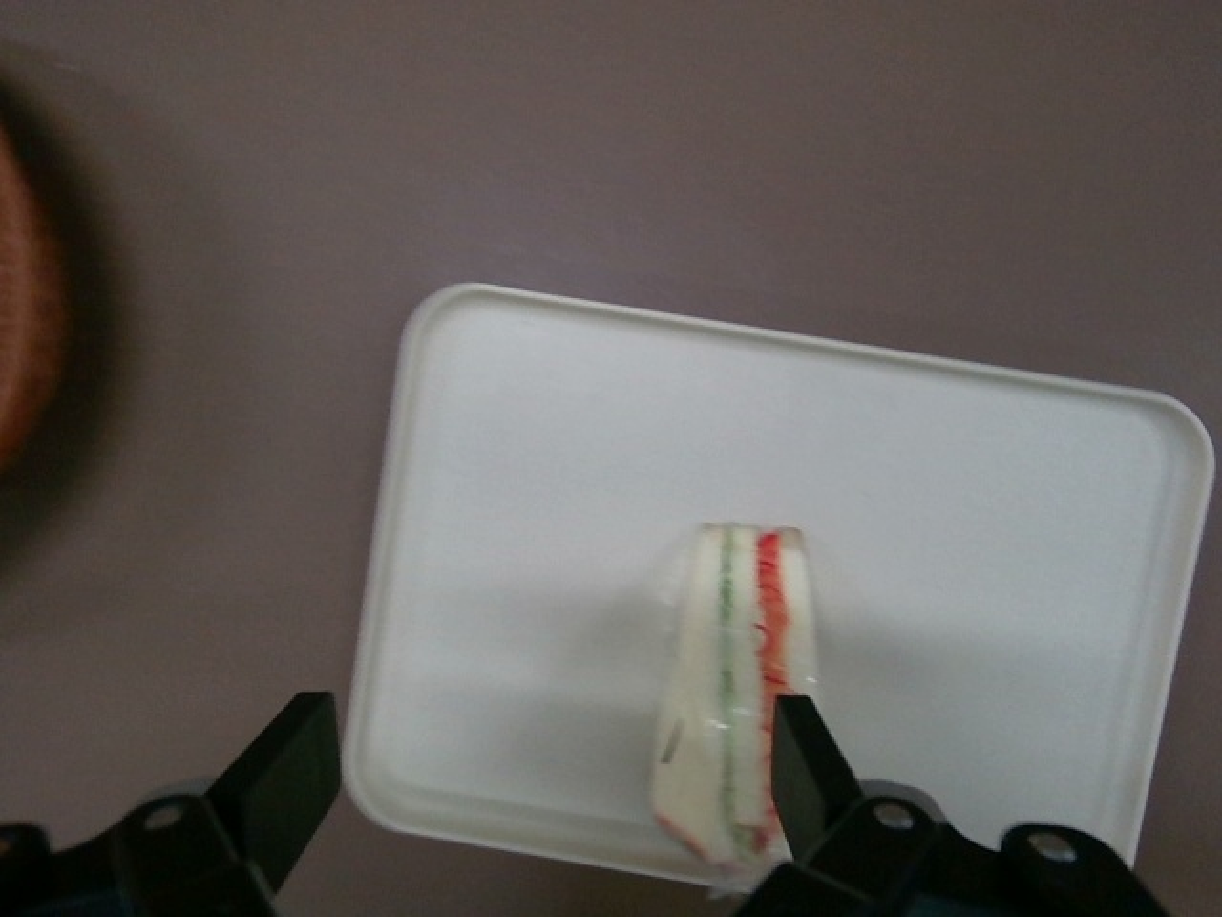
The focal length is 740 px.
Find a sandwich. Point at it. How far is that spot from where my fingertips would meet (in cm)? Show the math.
Where the fingertips would meet: pixel (561, 705), depth ≈ 16.3 cm
Sandwich: pixel (736, 715), depth ≈ 35.7 cm
Forward = object depth − fingertip depth = 35.7 − 16.3 = 19.4 cm
Right of the fingertips ≈ 7.0 cm
Down from the fingertips ≈ 6.7 cm
Straight-line distance = √(forward² + right² + down²) = √(19.4² + 7.0² + 6.7²) = 21.7 cm
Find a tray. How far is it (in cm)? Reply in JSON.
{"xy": [573, 497], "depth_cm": 35.6}
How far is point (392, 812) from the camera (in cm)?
36.3
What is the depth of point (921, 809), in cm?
10.5
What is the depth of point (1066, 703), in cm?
35.3
